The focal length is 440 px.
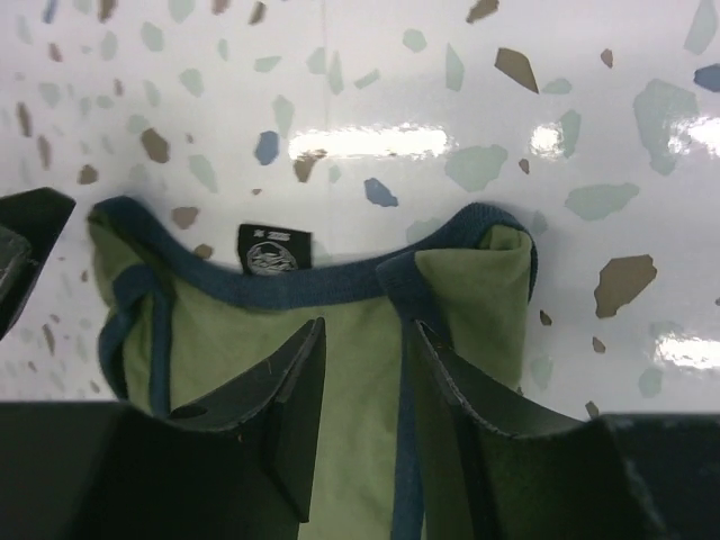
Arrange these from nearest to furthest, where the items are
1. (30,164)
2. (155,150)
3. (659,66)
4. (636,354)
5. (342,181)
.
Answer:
1. (659,66)
2. (636,354)
3. (342,181)
4. (155,150)
5. (30,164)

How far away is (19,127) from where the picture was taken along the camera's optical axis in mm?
268

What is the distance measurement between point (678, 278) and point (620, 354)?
0.104 feet

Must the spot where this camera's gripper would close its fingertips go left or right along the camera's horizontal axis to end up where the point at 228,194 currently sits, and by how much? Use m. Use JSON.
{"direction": "left", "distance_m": 0.065}

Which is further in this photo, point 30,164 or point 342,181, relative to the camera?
point 30,164

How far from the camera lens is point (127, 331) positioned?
0.249 meters

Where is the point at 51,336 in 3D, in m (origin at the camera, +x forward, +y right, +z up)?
(0.318, -0.231, -0.044)

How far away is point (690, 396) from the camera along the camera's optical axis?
14.5 centimetres

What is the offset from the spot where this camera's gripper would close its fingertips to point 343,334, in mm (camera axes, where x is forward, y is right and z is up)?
(45, -10, -7)

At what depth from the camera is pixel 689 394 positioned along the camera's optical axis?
145 millimetres

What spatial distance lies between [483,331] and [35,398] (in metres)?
0.378

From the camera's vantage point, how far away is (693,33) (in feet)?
0.397

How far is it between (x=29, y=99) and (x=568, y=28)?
28.9cm

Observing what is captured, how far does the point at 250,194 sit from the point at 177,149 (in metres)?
0.048

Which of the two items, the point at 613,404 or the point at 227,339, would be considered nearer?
the point at 613,404

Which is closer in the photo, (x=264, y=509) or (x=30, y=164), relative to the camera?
(x=264, y=509)

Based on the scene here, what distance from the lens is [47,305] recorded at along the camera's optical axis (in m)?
0.308

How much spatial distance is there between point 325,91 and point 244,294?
0.327 feet

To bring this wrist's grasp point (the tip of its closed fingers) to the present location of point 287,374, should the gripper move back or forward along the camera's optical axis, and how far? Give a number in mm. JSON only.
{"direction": "back", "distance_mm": 54}

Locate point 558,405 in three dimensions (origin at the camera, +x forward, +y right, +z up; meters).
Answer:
(0.166, 0.071, -0.048)

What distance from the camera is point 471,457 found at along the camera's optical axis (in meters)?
0.058

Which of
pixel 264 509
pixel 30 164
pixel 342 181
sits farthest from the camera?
pixel 30 164

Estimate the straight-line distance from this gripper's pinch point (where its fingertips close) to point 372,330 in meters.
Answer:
0.039

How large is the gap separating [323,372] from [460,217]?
72mm

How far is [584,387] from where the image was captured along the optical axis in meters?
0.160

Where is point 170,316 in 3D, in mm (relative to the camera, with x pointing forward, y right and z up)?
(245, -110, -22)

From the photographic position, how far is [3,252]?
173 millimetres
